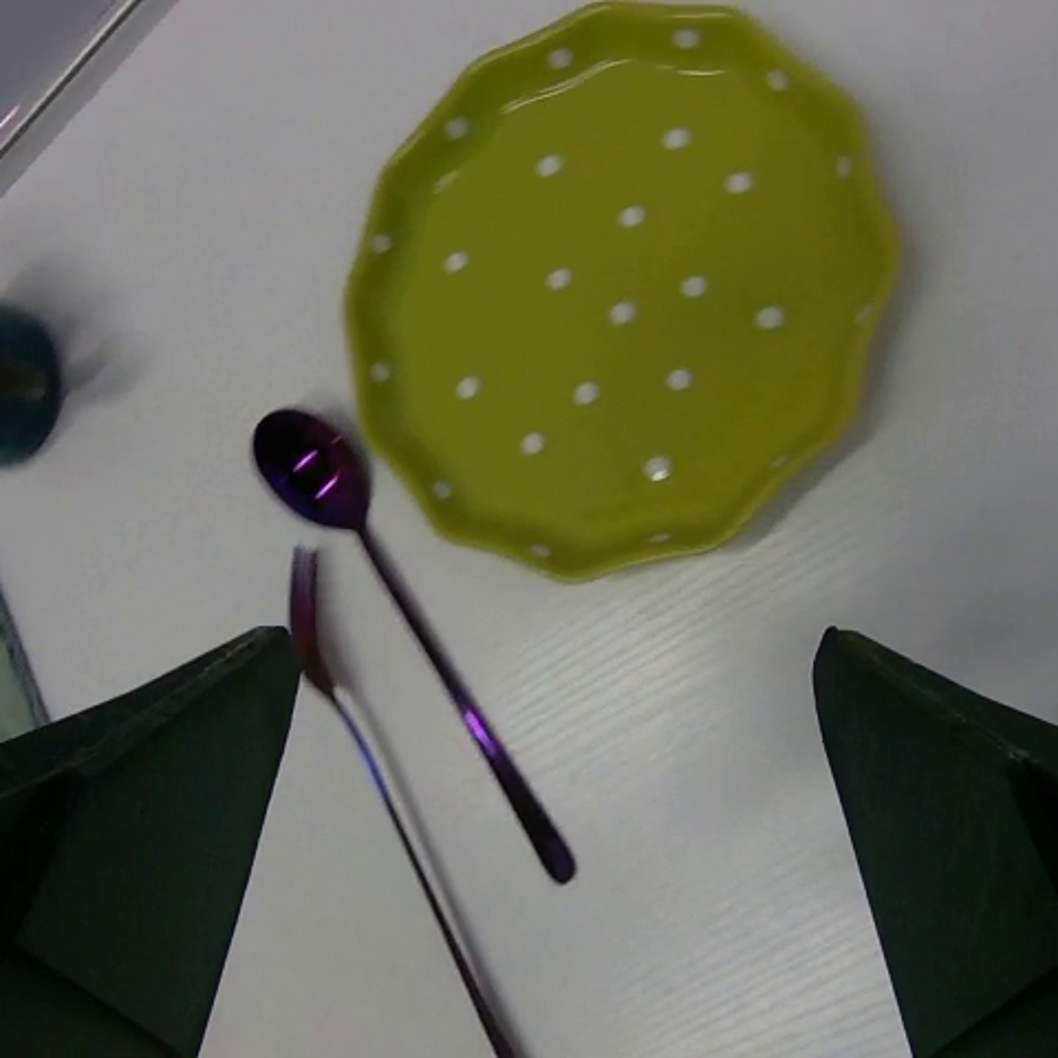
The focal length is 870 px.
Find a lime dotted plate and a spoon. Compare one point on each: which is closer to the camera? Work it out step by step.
Lime dotted plate: at (624, 274), depth ≈ 30.1 cm
Spoon: at (316, 472), depth ≈ 34.3 cm
Depths: 30.1 < 34.3
Closer to the camera: lime dotted plate
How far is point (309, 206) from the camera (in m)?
0.358
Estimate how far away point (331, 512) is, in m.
0.340
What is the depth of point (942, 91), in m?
0.262
